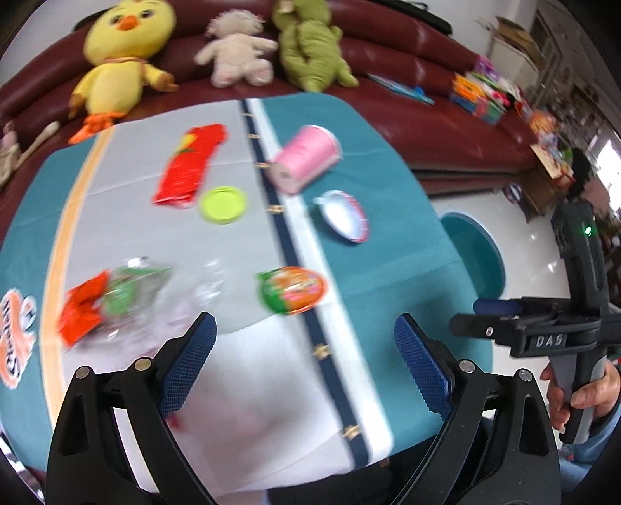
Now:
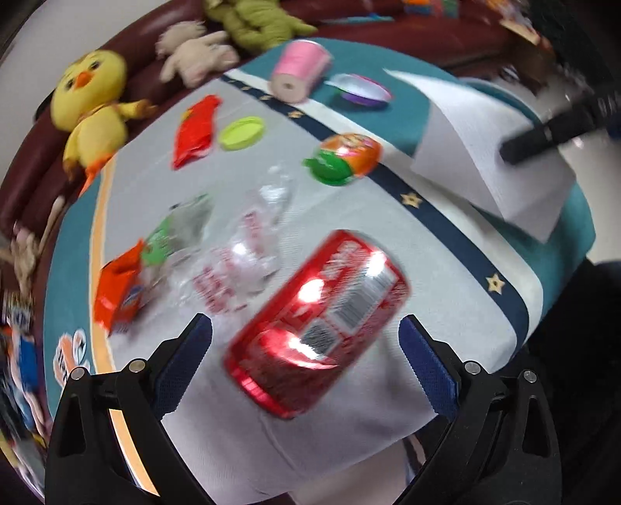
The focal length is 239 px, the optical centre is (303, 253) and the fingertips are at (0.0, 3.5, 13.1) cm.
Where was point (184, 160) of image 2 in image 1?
[163, 202]
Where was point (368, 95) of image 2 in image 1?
[345, 230]
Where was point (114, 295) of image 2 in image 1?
[78, 328]
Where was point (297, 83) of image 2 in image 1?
[292, 180]
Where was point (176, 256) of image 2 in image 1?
[131, 318]
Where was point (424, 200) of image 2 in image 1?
[334, 354]
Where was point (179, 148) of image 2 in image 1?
[164, 187]
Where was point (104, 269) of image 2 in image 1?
[72, 294]
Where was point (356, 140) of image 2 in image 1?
[306, 281]
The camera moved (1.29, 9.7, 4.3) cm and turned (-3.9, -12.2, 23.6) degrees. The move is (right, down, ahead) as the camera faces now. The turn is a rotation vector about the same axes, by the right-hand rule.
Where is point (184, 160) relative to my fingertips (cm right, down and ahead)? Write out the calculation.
Match in image 1: (163, 202)
Lens distortion: too large to triangulate
Depth by eye ≈ 26.3 cm
Right of the camera ≈ -15.3 cm
Down from the camera ≈ -11.9 cm
Offset = (right, down, depth) - fingertips = (-15.3, -11.9, 26.3) - (0.0, 3.5, 13.1) = (-15.3, -15.4, 13.2) cm
Between the fingers? no
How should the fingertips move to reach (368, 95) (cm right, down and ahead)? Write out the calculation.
Match in image 1: (345, 230)
Lens distortion: too large to triangulate
Depth by eye ≈ 21.2 cm
Right of the camera ≈ 7.1 cm
Down from the camera ≈ -17.2 cm
Offset = (right, down, depth) - fingertips = (7.1, -17.2, 21.2) - (0.0, 3.5, 13.1) = (7.1, -20.7, 8.1) cm
Between the fingers? no
